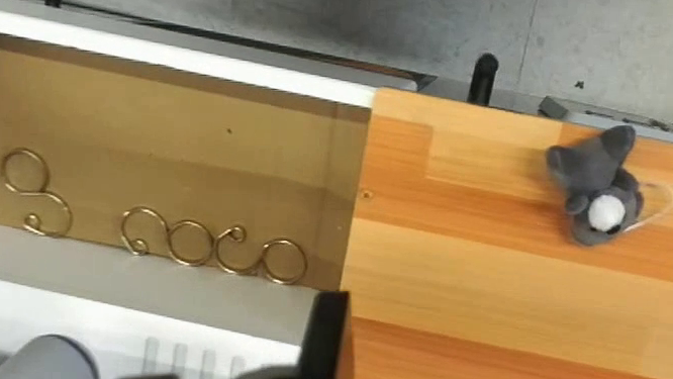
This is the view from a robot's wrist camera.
farther from camera: point (74, 48) than point (371, 7)? Reply YES or NO.
NO
Say the depth of point (32, 273). Report lengths in cm.
51.2 cm
Is point (196, 111) more distant from the camera than 100 cm? Reply YES or NO.
NO
Depth reading at point (518, 1) (cm)?
95.9 cm
Estimate the distance that separates point (32, 273) and point (74, 48). Report lengths in cm.
16.0 cm
What's the camera's distance to point (234, 272) (cm)?
56.6 cm
Camera distance of point (97, 328) (cm)?
48.1 cm
